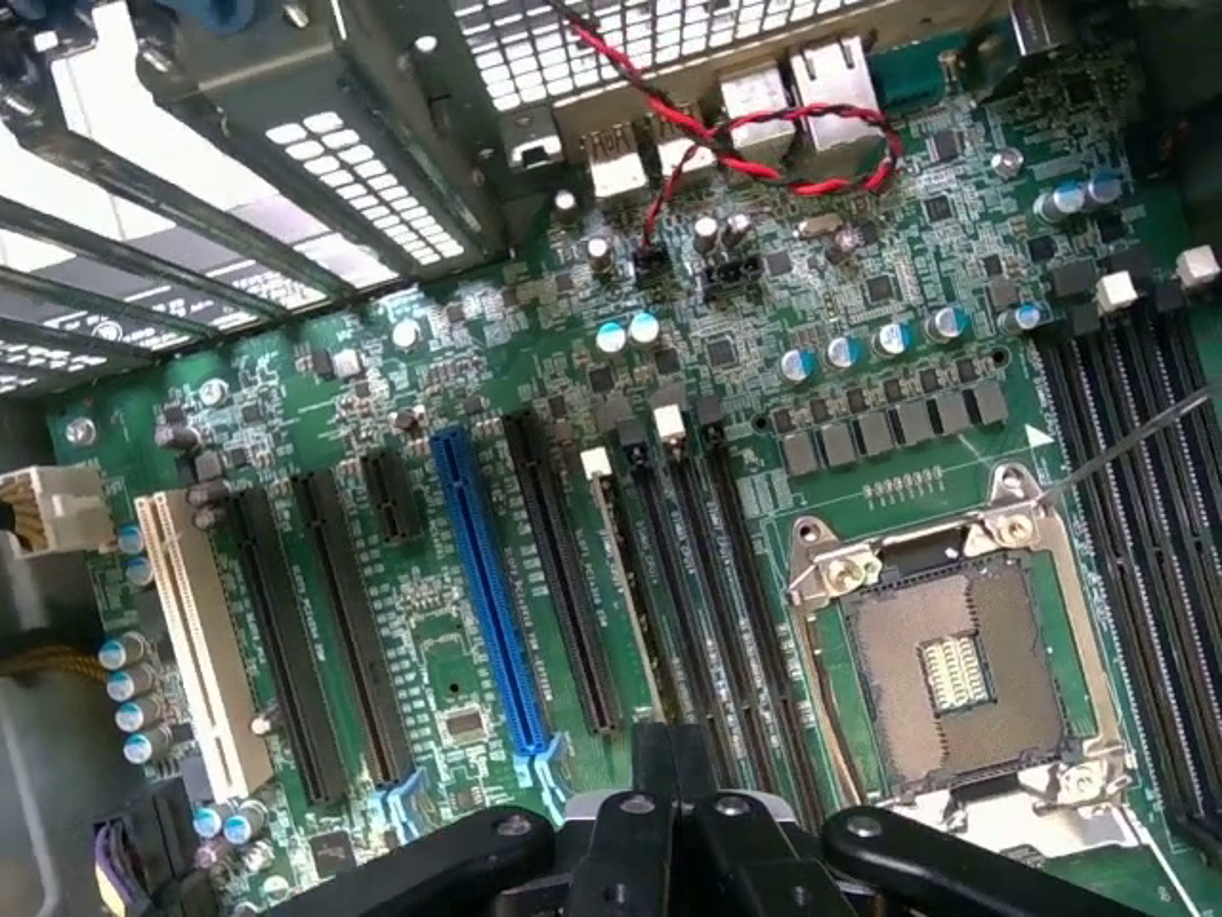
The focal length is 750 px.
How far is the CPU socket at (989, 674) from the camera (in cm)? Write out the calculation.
Actual size ≈ 7.8 cm
Opposite edges: (818, 717), (1098, 647)
Size in the image = √((1098 - 818)² + (717 - 647)²) = 289 px
Distance from the camera = focal length × actual size / size in the image = 750 × 7.8 / 289 = 20.2 cm
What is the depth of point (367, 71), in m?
0.111
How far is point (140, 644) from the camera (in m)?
0.215
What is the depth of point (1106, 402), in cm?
19.5
